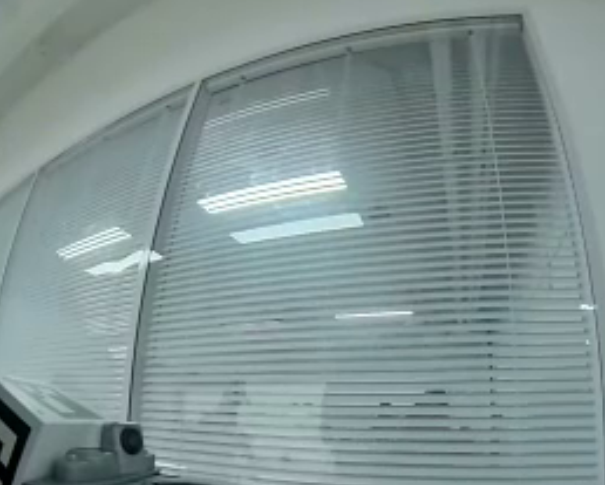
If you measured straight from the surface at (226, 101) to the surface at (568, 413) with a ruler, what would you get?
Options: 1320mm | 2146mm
1320mm
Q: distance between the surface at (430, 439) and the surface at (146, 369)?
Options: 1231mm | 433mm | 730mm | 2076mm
730mm
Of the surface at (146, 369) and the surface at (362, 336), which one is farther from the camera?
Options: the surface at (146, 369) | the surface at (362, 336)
the surface at (146, 369)
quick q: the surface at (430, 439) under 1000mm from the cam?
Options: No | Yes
Yes
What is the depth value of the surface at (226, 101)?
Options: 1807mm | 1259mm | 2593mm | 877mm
1259mm
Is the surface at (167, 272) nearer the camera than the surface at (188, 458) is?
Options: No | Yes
No
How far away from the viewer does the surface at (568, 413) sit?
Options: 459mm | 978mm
459mm
